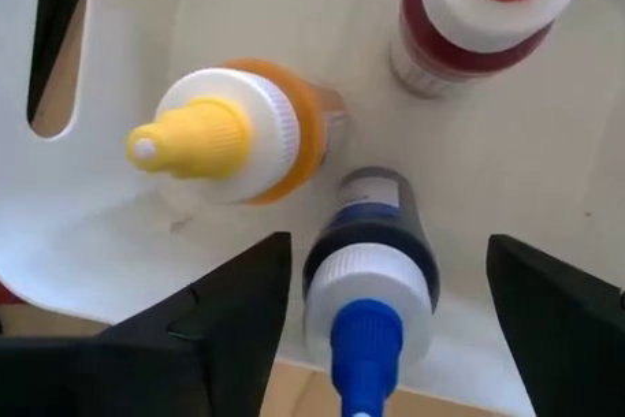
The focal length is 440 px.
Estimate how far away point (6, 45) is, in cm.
10.9
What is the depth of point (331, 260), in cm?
9.6
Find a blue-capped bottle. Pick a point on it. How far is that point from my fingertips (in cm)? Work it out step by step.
Where the fingertips would meet: pixel (388, 252), depth: about 11.0 cm
Blue-capped bottle: pixel (372, 282), depth: about 8.8 cm
Ahead = object depth - fingertip depth = 8.8 - 11.0 = -2.2 cm
Right of the fingertips: about -0.5 cm
Down from the fingertips: about 0.2 cm
Distance = sqrt(ahead^2 + right^2 + down^2) = sqrt((-2.2)^2 + (-0.5)^2 + 0.2^2) = 2.3 cm
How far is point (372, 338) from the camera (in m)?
0.08
